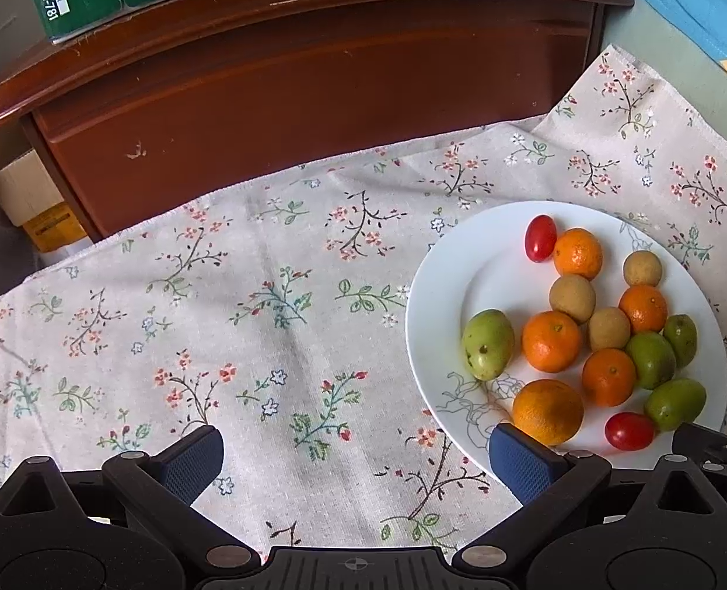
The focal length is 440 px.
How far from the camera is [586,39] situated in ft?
0.96

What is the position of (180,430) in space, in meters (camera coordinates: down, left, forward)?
(0.075, 0.103, 0.221)

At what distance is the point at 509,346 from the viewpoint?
8.22 inches

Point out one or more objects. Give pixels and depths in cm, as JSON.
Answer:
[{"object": "white plate", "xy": [441, 301], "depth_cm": 24.6}, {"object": "cloth", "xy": [239, 319], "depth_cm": 25.9}, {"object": "dark wooden cabinet", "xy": [297, 78], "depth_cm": 27.1}]

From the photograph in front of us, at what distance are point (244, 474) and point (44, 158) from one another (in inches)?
10.46

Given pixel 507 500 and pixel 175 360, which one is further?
pixel 175 360

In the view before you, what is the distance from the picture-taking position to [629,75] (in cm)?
25.6

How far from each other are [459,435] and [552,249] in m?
0.14

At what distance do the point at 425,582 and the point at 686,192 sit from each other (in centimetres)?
34.3

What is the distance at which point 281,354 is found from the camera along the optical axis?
9.58 inches

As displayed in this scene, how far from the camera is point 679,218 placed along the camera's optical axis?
0.28m

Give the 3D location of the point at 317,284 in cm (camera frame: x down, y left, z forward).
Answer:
(-0.7, 2.9, 27.3)

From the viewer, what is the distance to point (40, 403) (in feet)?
0.77

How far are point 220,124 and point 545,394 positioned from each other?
265 millimetres

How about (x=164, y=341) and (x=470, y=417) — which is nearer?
(x=470, y=417)

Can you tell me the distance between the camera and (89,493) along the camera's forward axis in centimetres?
7.7

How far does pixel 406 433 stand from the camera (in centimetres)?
21.3

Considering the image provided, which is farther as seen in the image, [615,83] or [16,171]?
[16,171]
